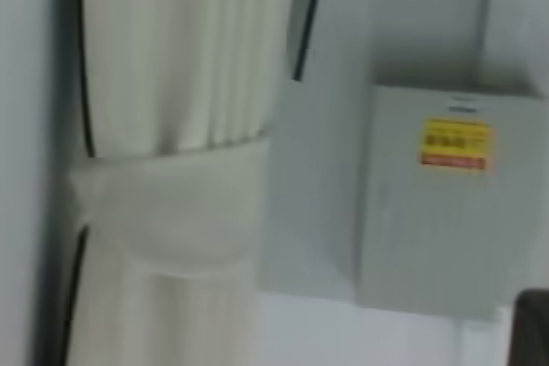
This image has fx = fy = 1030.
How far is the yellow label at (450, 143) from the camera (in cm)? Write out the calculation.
True size ≈ 18.9 cm
Endpoints: (420, 140), (489, 148)
Size in the image = √((489 - 420)² + (148 - 140)²) = 69 px
Distance from the camera = focal length × true size / size in the image = 1030 × 18.9 / 69 = 282.1 cm
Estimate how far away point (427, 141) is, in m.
2.881
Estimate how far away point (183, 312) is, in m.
0.772
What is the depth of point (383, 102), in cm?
288.3
